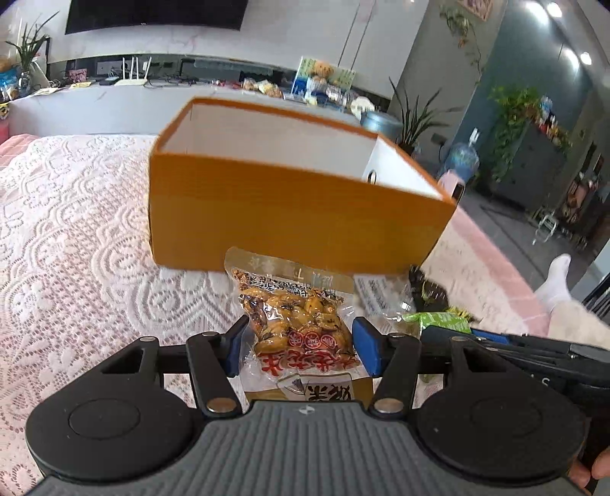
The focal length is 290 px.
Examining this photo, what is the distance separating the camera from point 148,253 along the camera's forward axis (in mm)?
255

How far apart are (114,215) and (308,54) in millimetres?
1806

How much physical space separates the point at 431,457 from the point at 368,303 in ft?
0.737

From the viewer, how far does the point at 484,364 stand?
0.073m

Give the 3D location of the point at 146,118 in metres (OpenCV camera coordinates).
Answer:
(-0.945, -0.811, 1.354)

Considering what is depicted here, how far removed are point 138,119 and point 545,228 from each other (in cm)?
440.1

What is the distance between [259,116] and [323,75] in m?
1.596

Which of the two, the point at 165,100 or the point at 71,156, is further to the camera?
the point at 165,100

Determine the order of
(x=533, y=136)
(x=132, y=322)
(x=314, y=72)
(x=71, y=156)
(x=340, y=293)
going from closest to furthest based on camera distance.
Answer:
(x=340, y=293)
(x=132, y=322)
(x=71, y=156)
(x=314, y=72)
(x=533, y=136)

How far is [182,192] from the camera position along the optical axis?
0.202 metres

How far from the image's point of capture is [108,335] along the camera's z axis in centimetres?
18.0

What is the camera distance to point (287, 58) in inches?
60.48

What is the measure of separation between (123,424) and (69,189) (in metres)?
0.398

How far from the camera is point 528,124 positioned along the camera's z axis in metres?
1.818

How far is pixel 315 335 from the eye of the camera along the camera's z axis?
13.2 centimetres

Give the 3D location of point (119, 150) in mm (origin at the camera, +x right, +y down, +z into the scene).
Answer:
(-326, -183, 397)

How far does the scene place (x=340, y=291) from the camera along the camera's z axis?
166mm

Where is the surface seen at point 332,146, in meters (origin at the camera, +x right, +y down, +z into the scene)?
(0.041, -0.168, 0.419)

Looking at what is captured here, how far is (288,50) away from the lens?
1.495 meters

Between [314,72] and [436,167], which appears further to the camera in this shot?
[436,167]

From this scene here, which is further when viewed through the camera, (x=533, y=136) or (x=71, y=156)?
(x=533, y=136)

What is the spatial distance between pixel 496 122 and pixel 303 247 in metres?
2.832

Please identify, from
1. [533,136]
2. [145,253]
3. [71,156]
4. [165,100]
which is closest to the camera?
[145,253]
